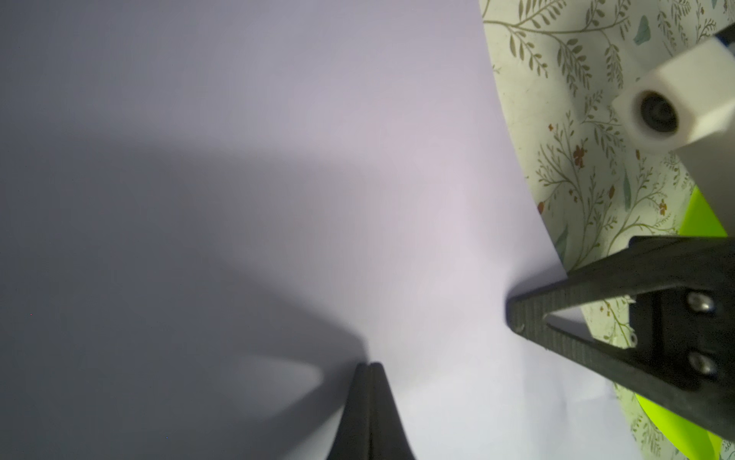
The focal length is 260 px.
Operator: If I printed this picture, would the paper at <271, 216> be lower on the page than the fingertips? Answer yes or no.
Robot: No.
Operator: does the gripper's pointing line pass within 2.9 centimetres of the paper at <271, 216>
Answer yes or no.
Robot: No.
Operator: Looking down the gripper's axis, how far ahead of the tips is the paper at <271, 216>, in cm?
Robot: 1.1
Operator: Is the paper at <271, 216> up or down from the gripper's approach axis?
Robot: up
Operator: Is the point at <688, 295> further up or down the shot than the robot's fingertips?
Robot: Up.
